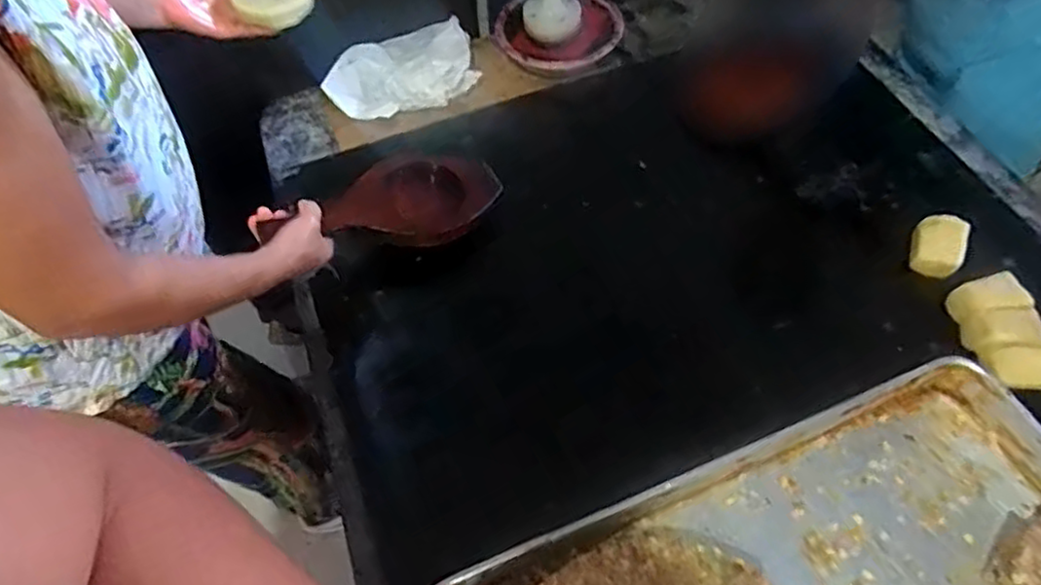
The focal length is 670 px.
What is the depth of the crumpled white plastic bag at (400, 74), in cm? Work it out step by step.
Endpoints: (324, 94), (472, 51)
True size ~ 23.2 cm
Size in the image = sqrt((472 - 324)**2 + (94 - 51)**2) = 154 px
Distance = focal length * true size / size in the image = 670 * 23.2 / 154 = 100.9 cm
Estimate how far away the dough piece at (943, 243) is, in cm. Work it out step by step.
Endpoints: (939, 214), (939, 280)
True size ~ 7.7 cm
Size in the image = 280 - 214 = 66 px
Distance = focal length * true size / size in the image = 670 * 7.7 / 66 = 78.2 cm
